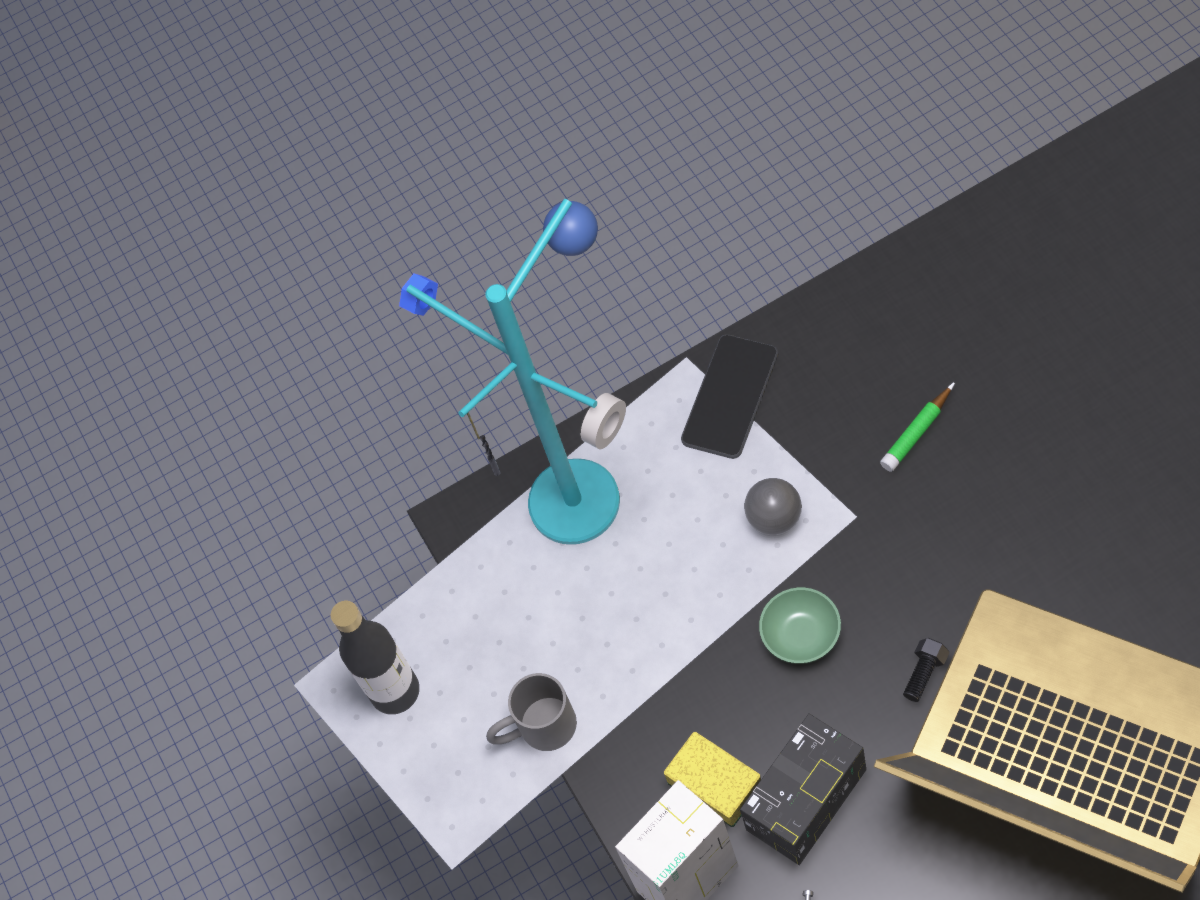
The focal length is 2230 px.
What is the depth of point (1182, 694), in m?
2.434
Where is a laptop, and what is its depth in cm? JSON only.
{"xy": [1068, 738], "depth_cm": 243.0}
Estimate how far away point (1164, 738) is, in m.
2.414
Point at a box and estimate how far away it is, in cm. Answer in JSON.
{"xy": [804, 789], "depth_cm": 238.4}
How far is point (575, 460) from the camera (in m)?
2.674
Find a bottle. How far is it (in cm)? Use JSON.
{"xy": [375, 660], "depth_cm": 244.8}
